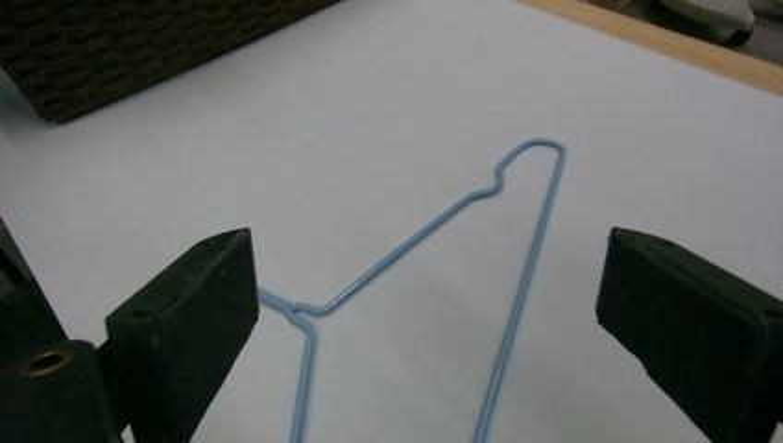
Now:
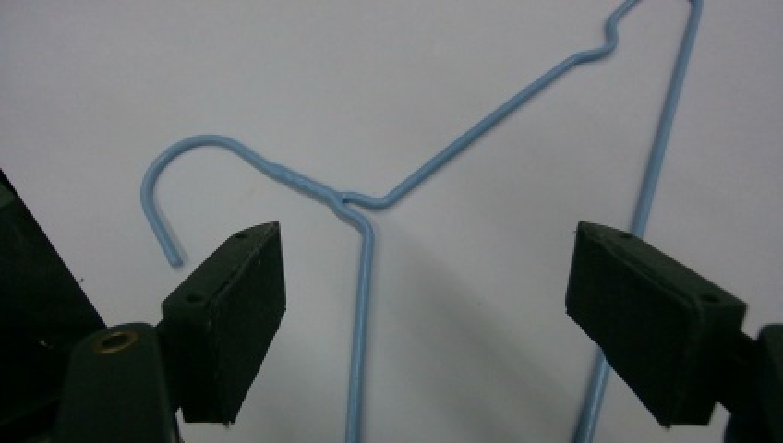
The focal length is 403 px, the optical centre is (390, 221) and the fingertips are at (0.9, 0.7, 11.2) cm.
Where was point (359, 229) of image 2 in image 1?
[304, 331]
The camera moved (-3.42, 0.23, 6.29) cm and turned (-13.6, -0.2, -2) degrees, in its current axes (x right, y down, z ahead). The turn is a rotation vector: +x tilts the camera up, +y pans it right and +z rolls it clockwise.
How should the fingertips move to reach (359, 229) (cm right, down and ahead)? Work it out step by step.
Same point in image 1: (304, 331)
Lens distortion: small
Without the rotation = (304, 331) rotated by (13.6, 0.2, 2) degrees = (306, 230)
Shift in x = 306 - 359 = -53 px
Pixels from centre = 306 - 390 = -84 px
Depth = (focal length * move right - pixels from centre * move ahead) / shift = (403 * (-3.42) - (-84) * 6.29) / (-53) = (-1378.26 - (-528.36)) / (-53) = -849.9 / (-53) = 16.0 cm
Right of the camera = (x - centre x) * depth / focal length = (359 - 390) * 16.0 / 403 = -1.2 cm
Down from the camera = (y - centre y) * depth / focal length = (229 - 221) * 16.0 / 403 = 0.3 cm
From the fingertips = (right, down, depth) - fingertips = (-1.2, 0.3, 16.0) - (0.9, 0.7, 11.2) = (-2.1, -0.4, 4.8) cm
Would the fingertips close on that exact spot? no
